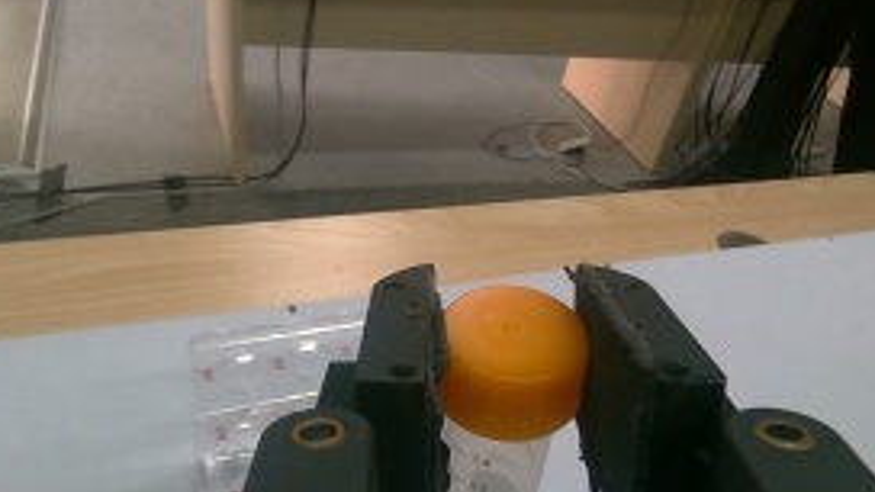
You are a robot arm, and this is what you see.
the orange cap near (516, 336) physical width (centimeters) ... 2
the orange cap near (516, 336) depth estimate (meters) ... 0.10
